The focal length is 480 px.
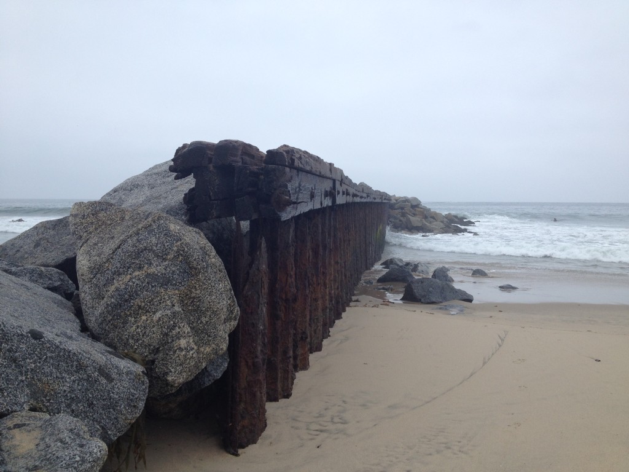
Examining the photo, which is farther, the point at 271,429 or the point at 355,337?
the point at 355,337

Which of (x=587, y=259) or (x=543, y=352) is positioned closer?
(x=543, y=352)

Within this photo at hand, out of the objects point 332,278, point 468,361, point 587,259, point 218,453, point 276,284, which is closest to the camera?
point 218,453

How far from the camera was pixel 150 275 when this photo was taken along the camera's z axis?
272 centimetres

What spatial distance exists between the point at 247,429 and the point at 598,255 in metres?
19.9

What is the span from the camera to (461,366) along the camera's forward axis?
5.21 meters

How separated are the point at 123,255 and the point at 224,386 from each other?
1301mm

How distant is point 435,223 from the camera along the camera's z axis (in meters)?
32.8

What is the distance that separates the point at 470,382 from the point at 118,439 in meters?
3.33

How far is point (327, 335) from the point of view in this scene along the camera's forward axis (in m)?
6.25

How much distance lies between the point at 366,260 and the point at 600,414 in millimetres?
9913

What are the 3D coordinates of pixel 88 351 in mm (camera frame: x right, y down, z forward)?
(-1069, 545, 2293)

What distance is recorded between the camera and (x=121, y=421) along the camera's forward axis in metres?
2.29

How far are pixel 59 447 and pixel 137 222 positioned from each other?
1463 mm

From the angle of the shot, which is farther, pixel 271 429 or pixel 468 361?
pixel 468 361

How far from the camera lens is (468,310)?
8922mm

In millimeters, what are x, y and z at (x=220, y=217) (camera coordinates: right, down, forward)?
(-694, -133, 3562)

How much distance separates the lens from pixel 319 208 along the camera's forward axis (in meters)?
5.72

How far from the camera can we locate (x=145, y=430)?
325 cm

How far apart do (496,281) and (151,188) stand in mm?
10368

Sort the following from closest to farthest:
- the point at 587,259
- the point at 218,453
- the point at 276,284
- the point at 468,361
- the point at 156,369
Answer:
the point at 156,369
the point at 218,453
the point at 276,284
the point at 468,361
the point at 587,259

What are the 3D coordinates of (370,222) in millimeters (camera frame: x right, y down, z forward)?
(1742, -433, 15172)

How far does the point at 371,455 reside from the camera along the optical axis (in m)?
3.41
